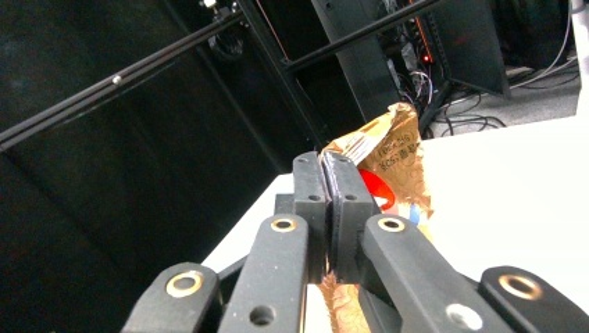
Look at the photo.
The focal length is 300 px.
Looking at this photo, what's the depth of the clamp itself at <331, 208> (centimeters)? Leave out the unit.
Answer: 8.7
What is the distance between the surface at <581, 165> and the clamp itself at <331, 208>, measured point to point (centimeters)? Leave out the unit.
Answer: 33.7
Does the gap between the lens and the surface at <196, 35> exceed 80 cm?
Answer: Yes
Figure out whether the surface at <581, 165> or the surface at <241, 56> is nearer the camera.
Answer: surface at <581, 165>
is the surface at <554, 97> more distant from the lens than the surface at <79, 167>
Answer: Yes
